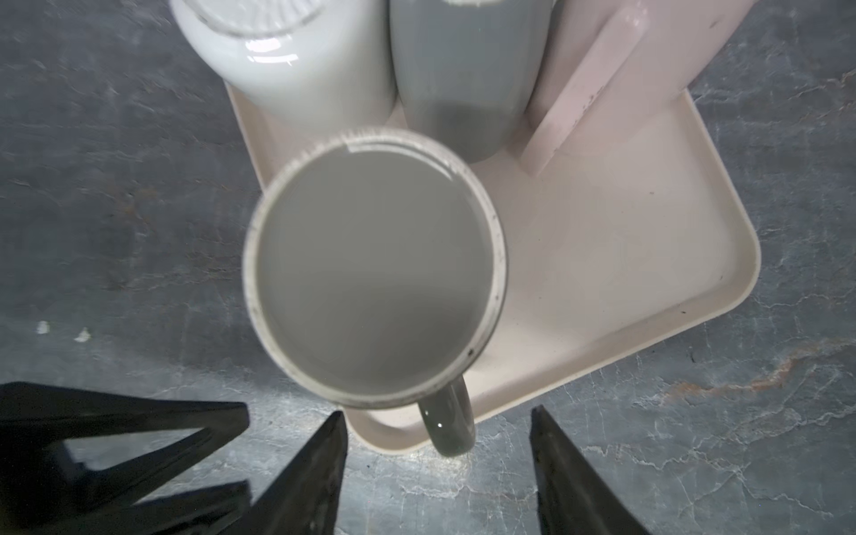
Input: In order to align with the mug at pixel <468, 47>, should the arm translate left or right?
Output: right
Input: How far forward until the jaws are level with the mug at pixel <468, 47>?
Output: roughly 2.8 inches
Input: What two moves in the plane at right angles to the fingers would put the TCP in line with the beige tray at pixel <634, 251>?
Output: right by 5.0 inches and up by 0.2 inches
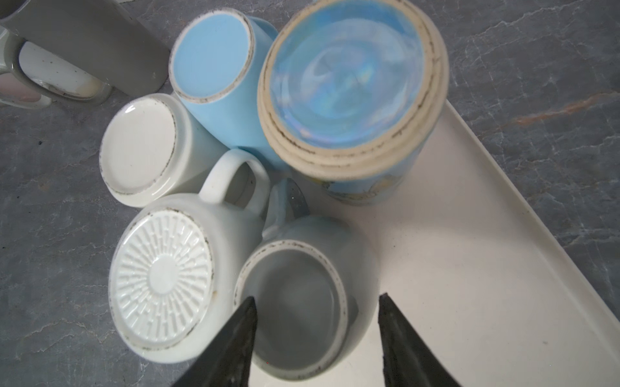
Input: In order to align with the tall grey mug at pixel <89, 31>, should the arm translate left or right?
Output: left
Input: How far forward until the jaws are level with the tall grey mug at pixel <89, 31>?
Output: roughly 7.2 inches
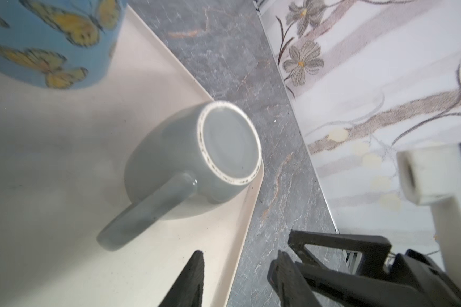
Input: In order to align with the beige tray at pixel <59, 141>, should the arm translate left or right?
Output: left
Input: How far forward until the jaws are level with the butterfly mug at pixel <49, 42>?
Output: roughly 2.3 inches
